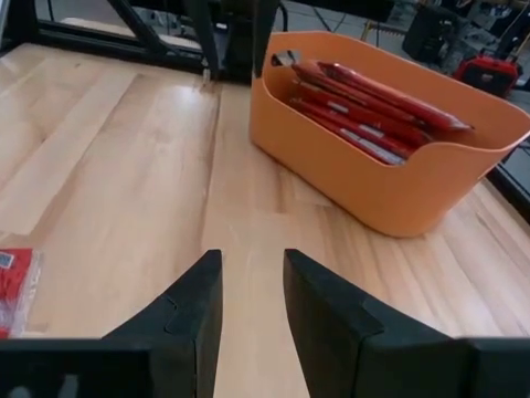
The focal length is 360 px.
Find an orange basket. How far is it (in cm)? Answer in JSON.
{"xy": [400, 198], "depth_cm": 32.3}
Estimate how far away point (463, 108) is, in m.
0.385
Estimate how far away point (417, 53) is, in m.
3.674
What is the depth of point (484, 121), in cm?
37.3
